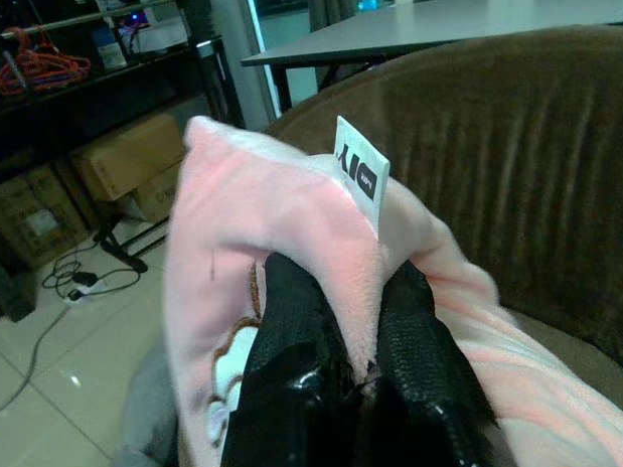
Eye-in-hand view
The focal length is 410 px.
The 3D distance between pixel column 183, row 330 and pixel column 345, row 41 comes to 91.7 cm.
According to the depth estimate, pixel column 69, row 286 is 161.4 cm from the camera.
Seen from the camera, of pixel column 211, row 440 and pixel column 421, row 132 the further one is pixel column 421, row 132.
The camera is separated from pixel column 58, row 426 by 107.6 cm.
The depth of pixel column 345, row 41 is 92.1 cm.
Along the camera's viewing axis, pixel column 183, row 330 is 14.4 cm out.
